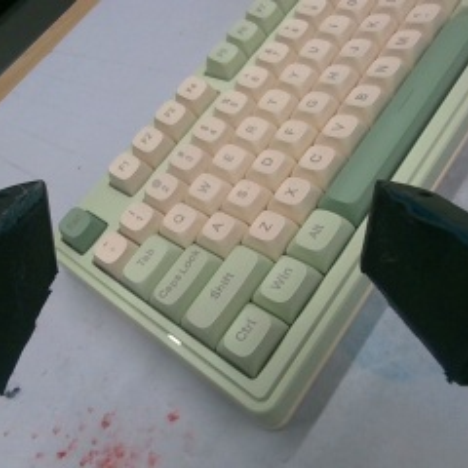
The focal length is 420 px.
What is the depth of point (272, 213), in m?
0.173
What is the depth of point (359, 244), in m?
0.160
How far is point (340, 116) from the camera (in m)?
0.186
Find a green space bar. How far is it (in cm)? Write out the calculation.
Location: (371, 164)
Edges: (388, 103), (422, 126)
Span in pixels = sqrt((422 - 388)^2 + (126 - 103)^2) = 41 px
Real span ≈ 1.7 cm
Depth = focal length * real span / span in pixels = 420 * 1.7 / 41 = 17.4 cm
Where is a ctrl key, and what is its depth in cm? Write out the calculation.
Location: (248, 344)
Edges: (234, 364), (269, 314)
Span in pixels = sqrt((269 - 234)^2 + (364 - 314)^2) = 61 px
Real span ≈ 2.1 cm
Depth = focal length * real span / span in pixels = 420 * 2.1 / 61 = 14.5 cm
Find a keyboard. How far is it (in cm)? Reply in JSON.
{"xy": [334, 96], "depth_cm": 19.7}
